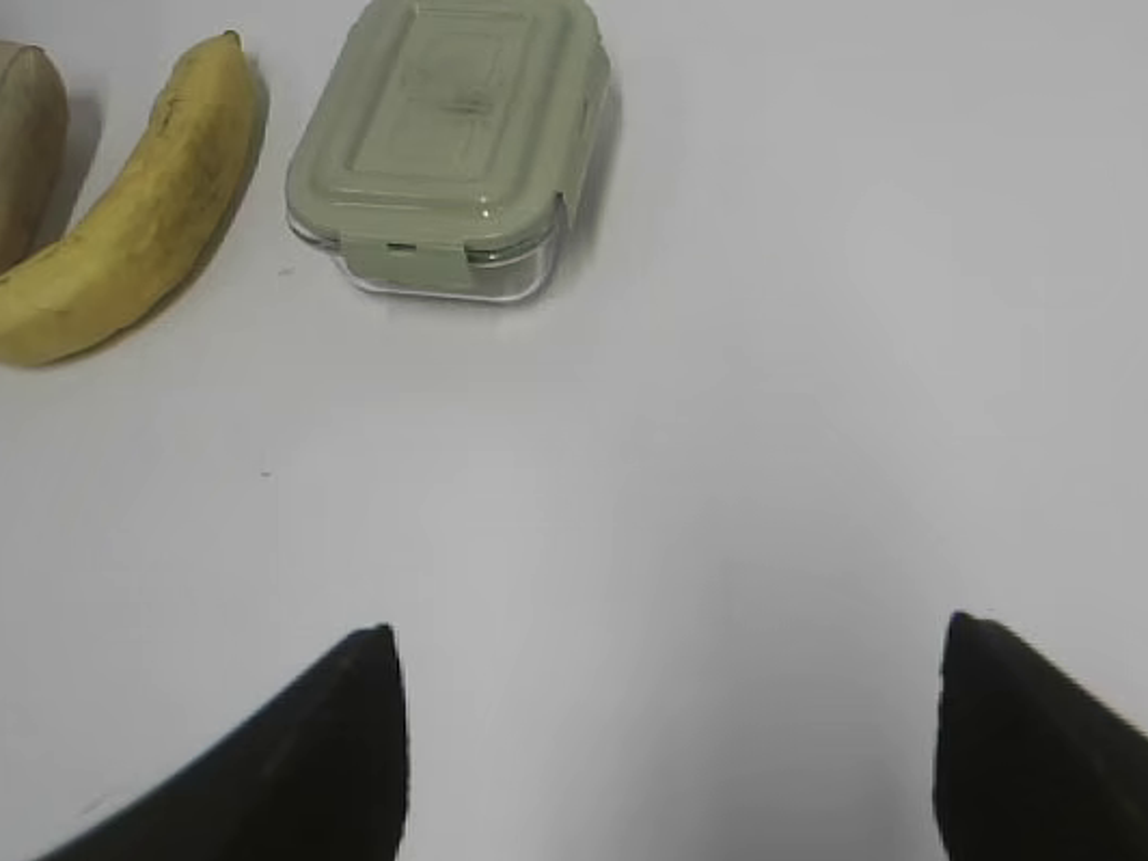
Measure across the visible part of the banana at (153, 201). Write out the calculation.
True size ≈ 15.8 cm
Edge pixels: (15, 363), (253, 87)
Apparent size = √((253 - 15)² + (363 - 87)²) = 364 px
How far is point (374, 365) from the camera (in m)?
0.412
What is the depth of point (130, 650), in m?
0.354
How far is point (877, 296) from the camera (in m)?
0.420
